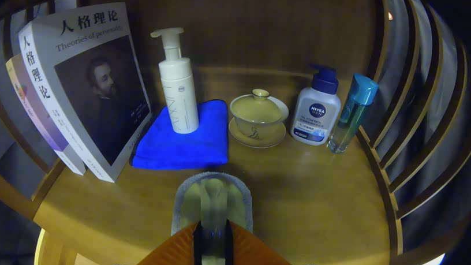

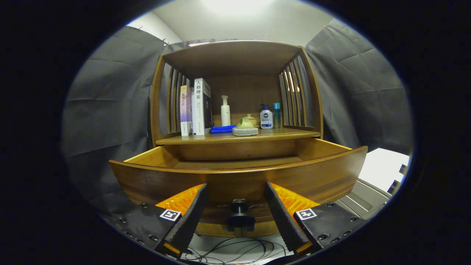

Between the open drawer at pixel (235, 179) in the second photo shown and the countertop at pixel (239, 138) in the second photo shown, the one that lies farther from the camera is the countertop.
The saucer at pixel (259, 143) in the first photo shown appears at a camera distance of 0.268 m.
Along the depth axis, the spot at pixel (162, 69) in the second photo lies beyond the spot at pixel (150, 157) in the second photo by 0.057 m.
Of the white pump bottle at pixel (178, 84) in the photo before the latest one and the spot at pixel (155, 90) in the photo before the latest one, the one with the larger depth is the spot at pixel (155, 90) in the photo before the latest one.
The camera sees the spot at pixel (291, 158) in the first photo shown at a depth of 0.264 m.
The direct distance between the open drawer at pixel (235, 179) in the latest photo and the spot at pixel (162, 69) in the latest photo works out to 0.482 m.
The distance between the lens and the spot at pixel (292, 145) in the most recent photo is 0.467 m.
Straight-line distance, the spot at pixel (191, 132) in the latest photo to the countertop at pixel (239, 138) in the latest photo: 0.266 m.
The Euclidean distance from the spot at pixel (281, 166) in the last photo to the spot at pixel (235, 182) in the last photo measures 0.061 m.
